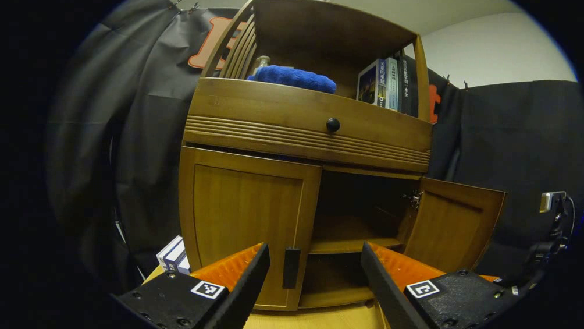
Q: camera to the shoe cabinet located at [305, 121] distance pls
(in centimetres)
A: From the viewpoint of this photo, the shoe cabinet located at [305, 121] is 31.5 centimetres away.
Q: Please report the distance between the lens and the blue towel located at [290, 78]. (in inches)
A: Measured from the camera, the blue towel located at [290, 78] is 13.3 inches away.
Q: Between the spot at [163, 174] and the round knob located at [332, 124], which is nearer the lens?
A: Of the round knob located at [332, 124] and the spot at [163, 174], nearest the camera position is the round knob located at [332, 124].
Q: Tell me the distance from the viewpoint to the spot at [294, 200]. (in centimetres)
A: The spot at [294, 200] has a depth from the camera of 33.7 centimetres.
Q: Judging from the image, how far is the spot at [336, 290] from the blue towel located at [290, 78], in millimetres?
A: The actual distance between the spot at [336, 290] and the blue towel located at [290, 78] is close to 709 millimetres.
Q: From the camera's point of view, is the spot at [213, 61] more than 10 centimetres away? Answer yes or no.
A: yes
